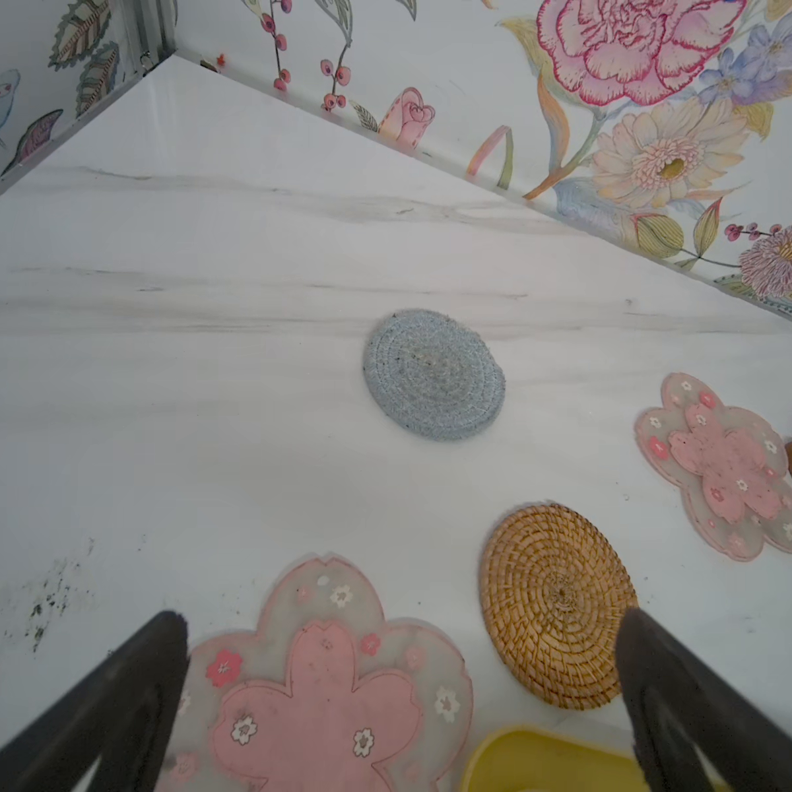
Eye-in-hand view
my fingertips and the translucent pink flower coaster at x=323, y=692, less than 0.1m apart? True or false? False.
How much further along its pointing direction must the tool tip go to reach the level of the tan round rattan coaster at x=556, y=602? 0.124m.
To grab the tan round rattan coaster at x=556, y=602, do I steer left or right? Right.
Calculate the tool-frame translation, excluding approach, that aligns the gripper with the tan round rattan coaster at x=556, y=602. Right by 0.096m / down by 0.145m.
